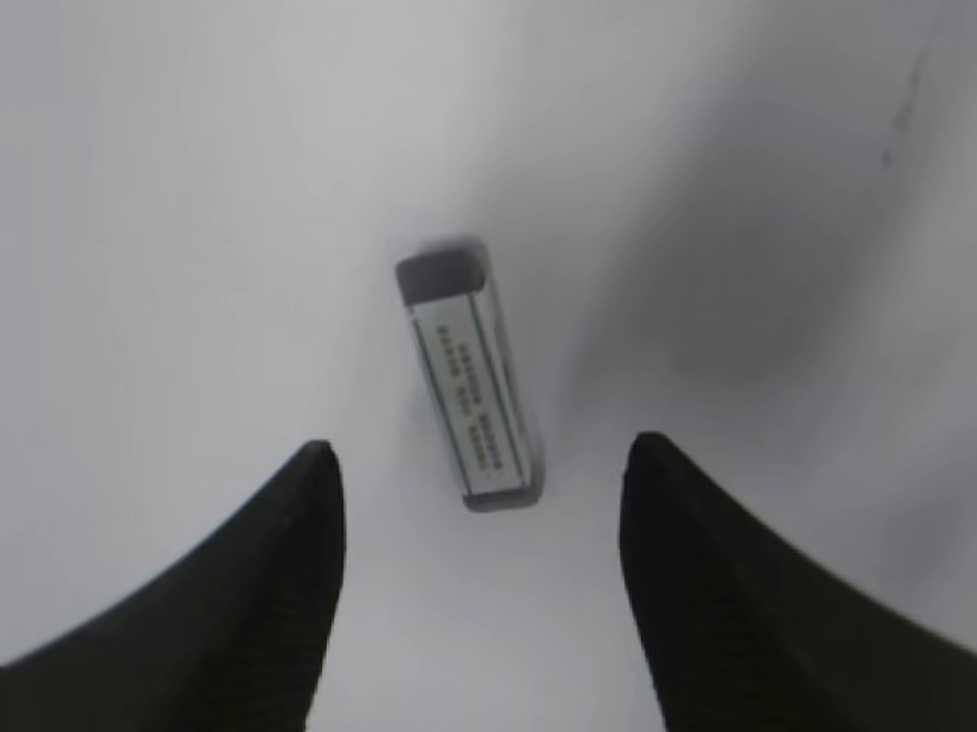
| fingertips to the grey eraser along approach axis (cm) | 2.9 |
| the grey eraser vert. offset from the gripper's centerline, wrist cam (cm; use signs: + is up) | 0.5 |
